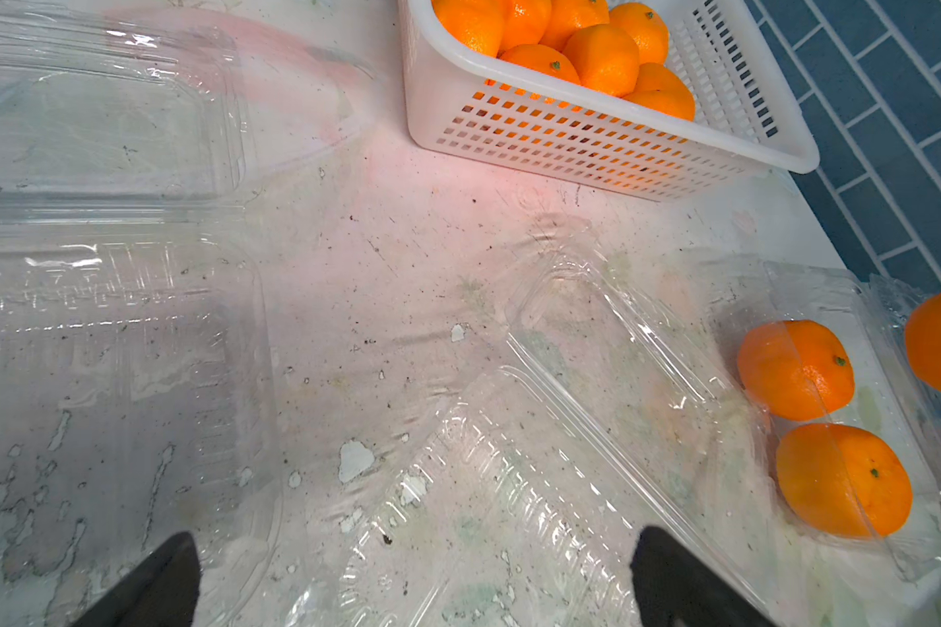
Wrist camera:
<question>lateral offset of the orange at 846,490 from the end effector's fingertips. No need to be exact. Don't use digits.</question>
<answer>Right twenty-nine centimetres</answer>
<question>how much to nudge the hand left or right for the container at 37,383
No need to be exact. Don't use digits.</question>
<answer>Left seventeen centimetres</answer>
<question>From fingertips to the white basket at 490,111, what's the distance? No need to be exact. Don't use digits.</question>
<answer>Twenty-five centimetres</answer>
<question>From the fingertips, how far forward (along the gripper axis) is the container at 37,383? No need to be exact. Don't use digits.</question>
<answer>Ten centimetres</answer>
